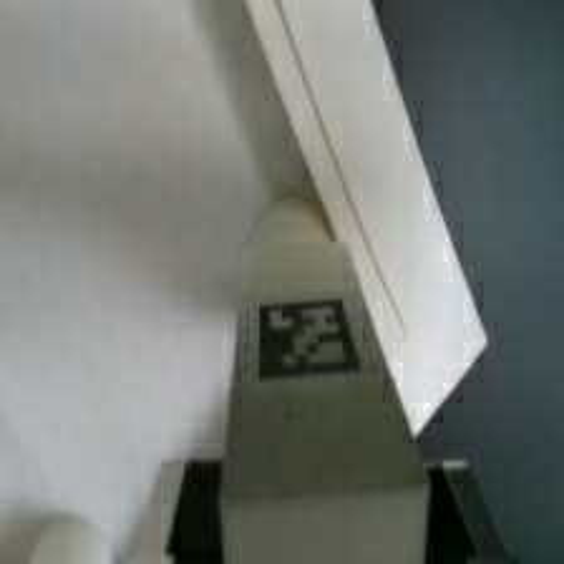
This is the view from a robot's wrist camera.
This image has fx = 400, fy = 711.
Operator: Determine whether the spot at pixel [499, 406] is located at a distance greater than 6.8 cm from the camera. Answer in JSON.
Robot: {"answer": true}
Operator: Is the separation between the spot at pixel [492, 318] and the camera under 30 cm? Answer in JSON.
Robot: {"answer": true}
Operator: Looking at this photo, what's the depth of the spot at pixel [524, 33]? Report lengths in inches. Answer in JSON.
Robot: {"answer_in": 5.6}
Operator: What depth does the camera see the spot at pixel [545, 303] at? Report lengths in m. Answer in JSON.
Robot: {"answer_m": 0.162}
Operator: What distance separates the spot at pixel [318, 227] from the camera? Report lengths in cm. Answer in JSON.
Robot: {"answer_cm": 12.9}
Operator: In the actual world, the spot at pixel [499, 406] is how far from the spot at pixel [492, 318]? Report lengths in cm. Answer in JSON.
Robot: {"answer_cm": 2.4}
